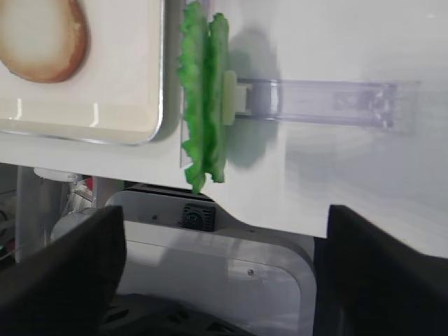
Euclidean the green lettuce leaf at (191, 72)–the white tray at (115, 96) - 0.168 metres.
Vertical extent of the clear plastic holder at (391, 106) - 0.044 metres.
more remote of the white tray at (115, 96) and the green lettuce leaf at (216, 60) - The white tray.
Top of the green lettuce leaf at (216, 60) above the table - 0.102 metres.
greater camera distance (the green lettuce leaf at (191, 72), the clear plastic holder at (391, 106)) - The clear plastic holder.
